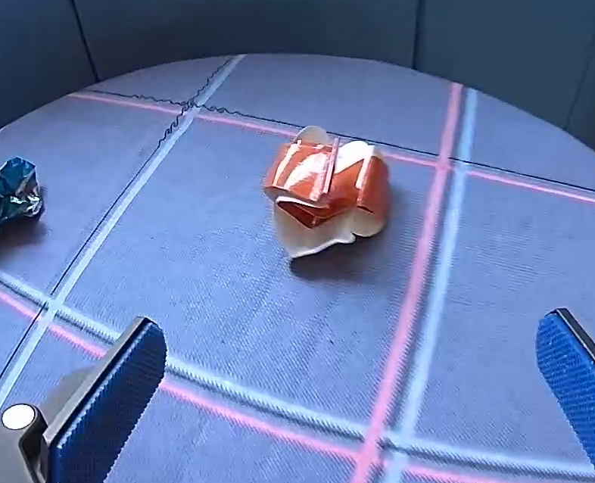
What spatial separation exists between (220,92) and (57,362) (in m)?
0.20

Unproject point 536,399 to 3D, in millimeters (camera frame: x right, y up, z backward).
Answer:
(95, -67, -165)

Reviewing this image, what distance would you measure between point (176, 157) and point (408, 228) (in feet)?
0.46

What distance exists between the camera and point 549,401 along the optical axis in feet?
0.53

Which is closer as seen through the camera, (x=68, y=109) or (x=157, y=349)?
(x=157, y=349)

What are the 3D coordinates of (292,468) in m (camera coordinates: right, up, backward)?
(-0.004, -0.086, -0.161)

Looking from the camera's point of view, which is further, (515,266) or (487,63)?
(487,63)

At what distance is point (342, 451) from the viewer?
164 mm

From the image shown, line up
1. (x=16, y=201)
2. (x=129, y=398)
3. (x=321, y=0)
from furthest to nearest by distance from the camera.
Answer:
(x=321, y=0), (x=16, y=201), (x=129, y=398)

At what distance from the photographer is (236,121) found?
28.5cm

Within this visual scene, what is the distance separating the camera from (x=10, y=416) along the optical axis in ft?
0.23

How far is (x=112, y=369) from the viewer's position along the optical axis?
9.1 cm

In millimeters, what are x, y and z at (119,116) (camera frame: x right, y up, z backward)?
(-126, 83, -300)

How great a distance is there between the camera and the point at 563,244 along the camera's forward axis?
0.21 metres

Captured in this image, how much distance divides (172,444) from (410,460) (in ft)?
0.30

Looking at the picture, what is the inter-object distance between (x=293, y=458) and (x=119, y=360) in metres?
0.10

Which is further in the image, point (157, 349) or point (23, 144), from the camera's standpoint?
point (23, 144)

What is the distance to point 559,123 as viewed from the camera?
753 mm

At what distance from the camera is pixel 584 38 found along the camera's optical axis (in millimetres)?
599

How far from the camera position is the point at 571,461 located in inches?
5.74

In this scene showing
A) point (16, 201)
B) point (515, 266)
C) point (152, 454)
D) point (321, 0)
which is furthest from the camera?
point (321, 0)

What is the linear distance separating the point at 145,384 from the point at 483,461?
126 mm

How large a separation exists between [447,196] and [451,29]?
0.39 m
